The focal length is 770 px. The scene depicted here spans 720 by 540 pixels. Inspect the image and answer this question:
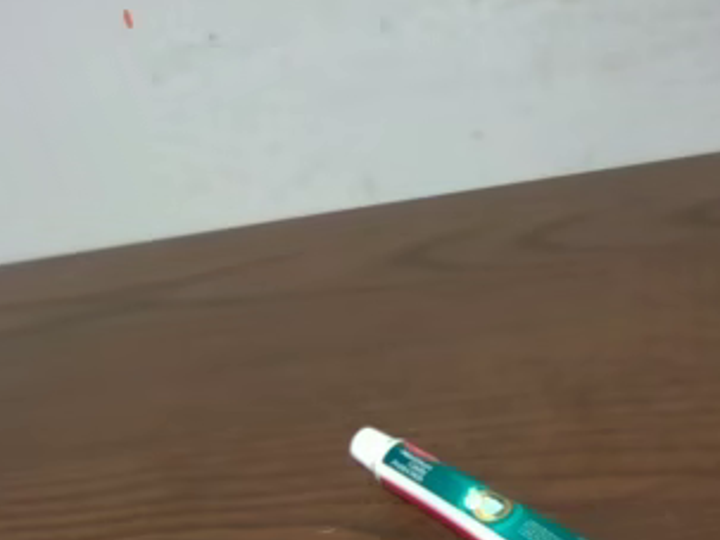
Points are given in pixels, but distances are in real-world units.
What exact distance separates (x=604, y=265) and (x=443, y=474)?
0.218 m

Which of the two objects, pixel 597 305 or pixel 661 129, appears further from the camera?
pixel 661 129

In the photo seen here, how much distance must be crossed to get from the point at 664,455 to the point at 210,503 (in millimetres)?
208

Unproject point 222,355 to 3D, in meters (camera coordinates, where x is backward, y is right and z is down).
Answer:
(-0.479, -0.081, 0.052)

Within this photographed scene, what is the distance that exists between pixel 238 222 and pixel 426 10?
223 mm

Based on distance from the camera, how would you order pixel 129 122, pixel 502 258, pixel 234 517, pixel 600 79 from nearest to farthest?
pixel 234 517
pixel 502 258
pixel 600 79
pixel 129 122

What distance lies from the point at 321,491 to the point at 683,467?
6.36 inches

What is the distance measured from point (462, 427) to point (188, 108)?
0.351m

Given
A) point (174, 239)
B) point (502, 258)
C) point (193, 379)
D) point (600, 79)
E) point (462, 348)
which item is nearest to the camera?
point (462, 348)

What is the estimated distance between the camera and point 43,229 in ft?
2.170

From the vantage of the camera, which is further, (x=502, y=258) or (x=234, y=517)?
(x=502, y=258)

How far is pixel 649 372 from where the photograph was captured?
1.220 ft

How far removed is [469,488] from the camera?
1.000ft

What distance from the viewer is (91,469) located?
0.408m

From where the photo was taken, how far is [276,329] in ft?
1.609

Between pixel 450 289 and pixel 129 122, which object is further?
pixel 129 122

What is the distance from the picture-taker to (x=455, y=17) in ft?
1.820

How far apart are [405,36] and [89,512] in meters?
0.374

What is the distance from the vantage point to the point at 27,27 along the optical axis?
0.584m

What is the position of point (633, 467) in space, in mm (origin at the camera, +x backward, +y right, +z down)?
(-318, 118, 85)

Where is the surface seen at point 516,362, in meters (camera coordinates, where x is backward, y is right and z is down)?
(-0.404, 0.084, 0.050)

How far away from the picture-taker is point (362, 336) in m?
0.463

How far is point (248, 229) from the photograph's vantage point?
2.100 feet
